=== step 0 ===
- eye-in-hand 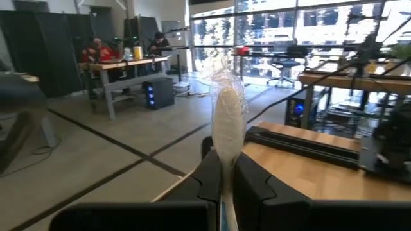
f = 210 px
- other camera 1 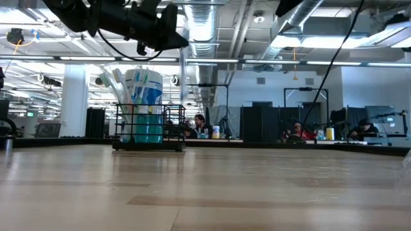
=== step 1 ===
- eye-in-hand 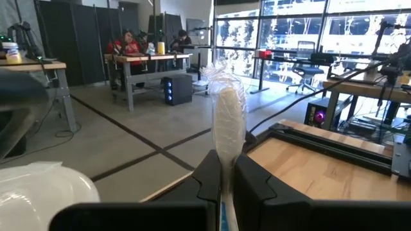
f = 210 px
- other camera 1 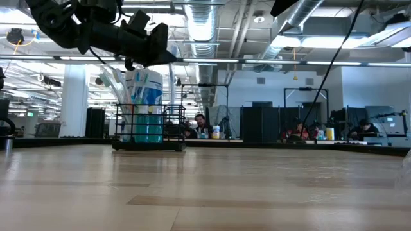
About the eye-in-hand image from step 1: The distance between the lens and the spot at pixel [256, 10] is 4.9 m.
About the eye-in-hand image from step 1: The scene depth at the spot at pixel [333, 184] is 0.5 m.
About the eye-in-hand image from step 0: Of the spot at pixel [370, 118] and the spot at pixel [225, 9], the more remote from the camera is the spot at pixel [225, 9].
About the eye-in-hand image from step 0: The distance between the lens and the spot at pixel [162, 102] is 3.8 m.
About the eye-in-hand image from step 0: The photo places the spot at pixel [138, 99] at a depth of 4.4 m.
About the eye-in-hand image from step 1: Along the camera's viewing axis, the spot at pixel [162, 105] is 3.9 m out.
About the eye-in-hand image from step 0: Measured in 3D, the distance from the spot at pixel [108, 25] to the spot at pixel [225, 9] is 2.8 m.
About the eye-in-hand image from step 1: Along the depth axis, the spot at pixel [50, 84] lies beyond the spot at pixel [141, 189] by 0.8 m.
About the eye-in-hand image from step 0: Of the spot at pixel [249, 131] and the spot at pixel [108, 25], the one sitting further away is the spot at pixel [108, 25].
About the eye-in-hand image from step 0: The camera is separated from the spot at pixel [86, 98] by 4.7 m.
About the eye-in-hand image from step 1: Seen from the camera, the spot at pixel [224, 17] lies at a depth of 5.5 m.
